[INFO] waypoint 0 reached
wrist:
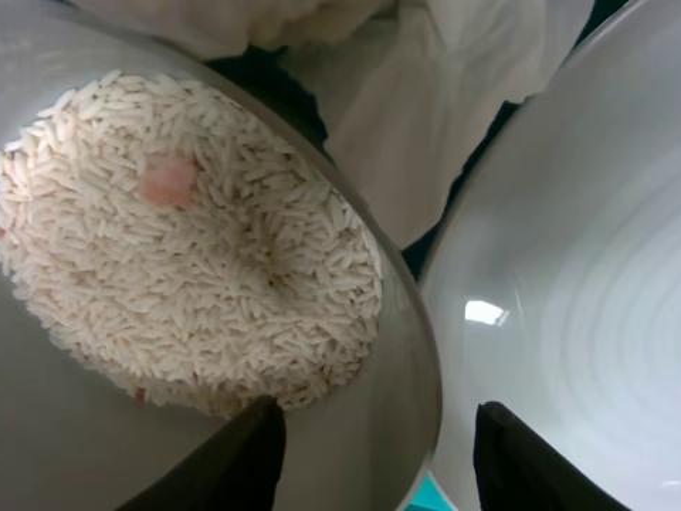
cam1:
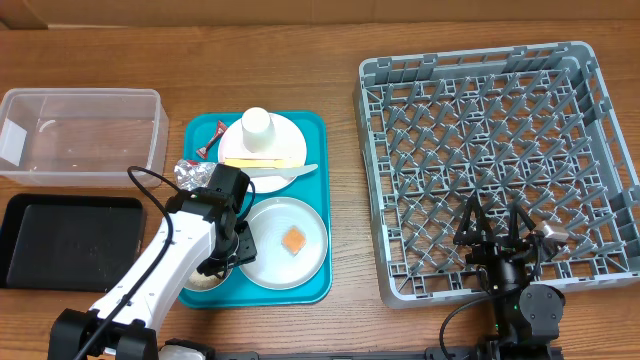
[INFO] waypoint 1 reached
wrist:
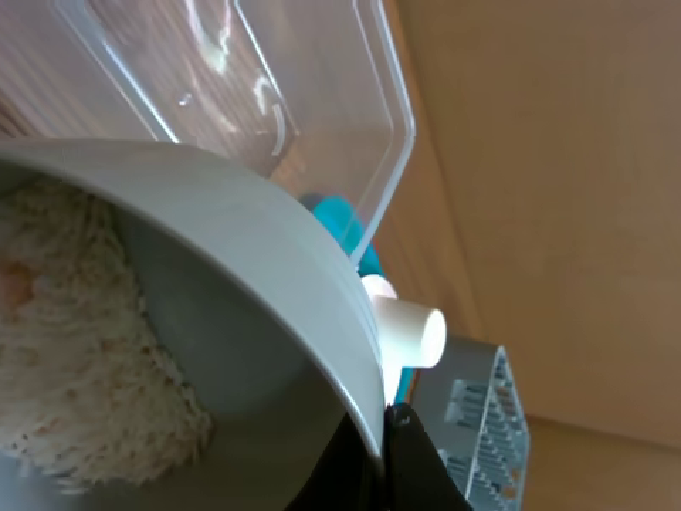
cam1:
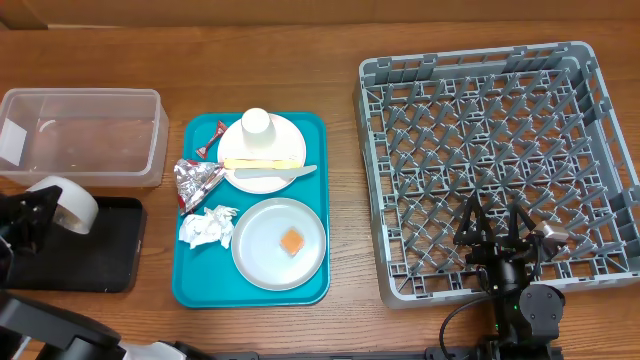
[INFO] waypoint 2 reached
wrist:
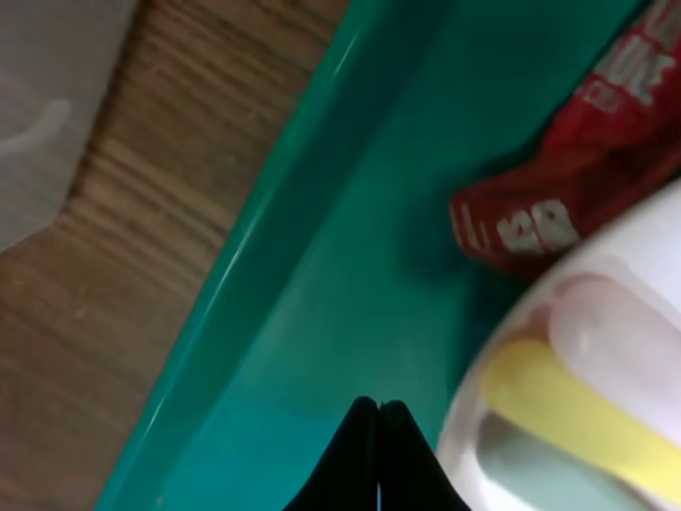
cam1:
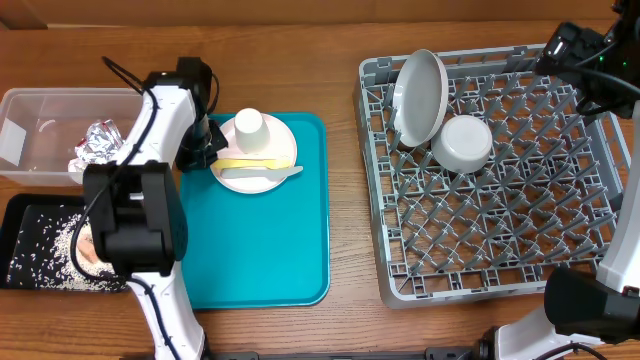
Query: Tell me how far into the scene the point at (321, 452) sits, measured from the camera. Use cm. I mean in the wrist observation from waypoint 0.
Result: Roughly 11.2 cm from the viewpoint.
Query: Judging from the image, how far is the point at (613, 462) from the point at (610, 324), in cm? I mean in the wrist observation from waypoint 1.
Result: ~53.2 cm
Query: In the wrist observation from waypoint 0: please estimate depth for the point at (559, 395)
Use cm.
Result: Depth: 12.1 cm.
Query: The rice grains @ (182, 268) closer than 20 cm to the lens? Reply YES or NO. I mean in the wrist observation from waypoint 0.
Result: YES
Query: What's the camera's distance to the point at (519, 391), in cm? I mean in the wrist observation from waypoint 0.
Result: The point at (519, 391) sits about 12.2 cm away.
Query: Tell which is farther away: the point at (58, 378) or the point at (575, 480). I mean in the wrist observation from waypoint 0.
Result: The point at (58, 378).
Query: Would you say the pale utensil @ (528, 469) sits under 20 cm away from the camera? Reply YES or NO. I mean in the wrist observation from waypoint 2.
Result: YES
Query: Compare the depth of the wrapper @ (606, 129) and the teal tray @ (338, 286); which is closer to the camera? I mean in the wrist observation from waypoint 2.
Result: The wrapper.
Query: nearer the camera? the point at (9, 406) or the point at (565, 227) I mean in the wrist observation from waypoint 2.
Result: The nearer one is the point at (565, 227).
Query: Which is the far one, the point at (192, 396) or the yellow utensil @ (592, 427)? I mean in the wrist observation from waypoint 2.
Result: Looks like the point at (192, 396).
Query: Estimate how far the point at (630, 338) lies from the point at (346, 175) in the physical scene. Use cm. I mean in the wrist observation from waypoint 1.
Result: I'd say 71.2 cm.
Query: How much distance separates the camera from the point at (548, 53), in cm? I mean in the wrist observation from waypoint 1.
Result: Roughly 47.4 cm from the viewpoint.
